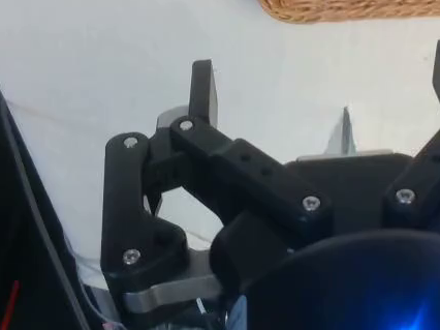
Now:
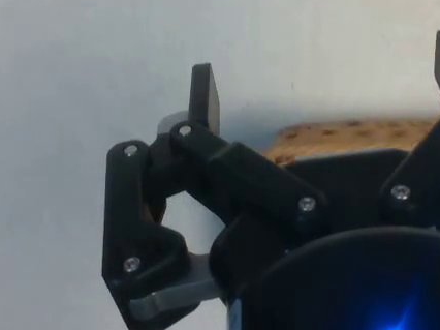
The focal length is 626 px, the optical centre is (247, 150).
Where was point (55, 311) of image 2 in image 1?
[87, 20]
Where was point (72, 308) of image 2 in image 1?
[103, 16]
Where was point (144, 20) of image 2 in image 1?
out of view
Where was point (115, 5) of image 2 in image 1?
out of view
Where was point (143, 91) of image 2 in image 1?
out of view
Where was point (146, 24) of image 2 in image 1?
out of view
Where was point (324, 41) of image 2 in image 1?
out of view
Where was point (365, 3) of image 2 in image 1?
out of view
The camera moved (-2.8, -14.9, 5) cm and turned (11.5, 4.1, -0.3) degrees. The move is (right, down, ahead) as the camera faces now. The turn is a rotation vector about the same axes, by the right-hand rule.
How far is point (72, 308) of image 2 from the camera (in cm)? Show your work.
Same point in image 1: (103, 16)
Lens distortion: small
Corrected for the turn = (103, 16) rotated by (-11.5, -4.1, 0.3) degrees = (59, 142)
Parallax in y = 142 − 308 = -166 px
Pixels from centre = 142 − 150 = -8 px
Depth = (focal length × move down − pixels from centre × move ahead) ÷ parallax = (626 × (-14.9) − (-8) × 5) ÷ (-166) = (-9327.4 − (-40)) ÷ (-166) = -9287.4 ÷ (-166) = 55.9 cm
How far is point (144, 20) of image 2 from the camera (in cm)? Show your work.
Same point in image 1: out of view, so can't triangulate
Depth ≈ 41.8 cm
